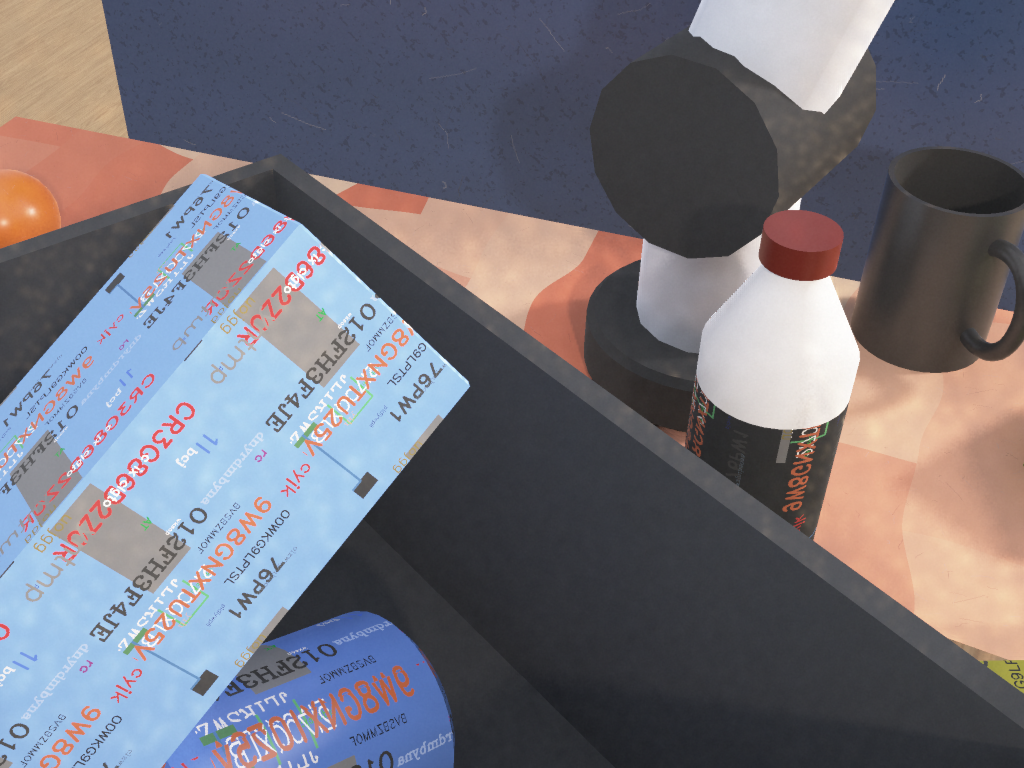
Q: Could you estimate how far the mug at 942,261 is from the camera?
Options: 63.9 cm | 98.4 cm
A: 63.9 cm
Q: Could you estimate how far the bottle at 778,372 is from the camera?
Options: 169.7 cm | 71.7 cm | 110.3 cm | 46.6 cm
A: 46.6 cm
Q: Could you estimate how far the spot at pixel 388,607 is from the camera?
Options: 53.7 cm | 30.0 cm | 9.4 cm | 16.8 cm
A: 53.7 cm
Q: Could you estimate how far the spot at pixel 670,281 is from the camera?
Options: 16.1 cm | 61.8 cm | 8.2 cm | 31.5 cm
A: 61.8 cm
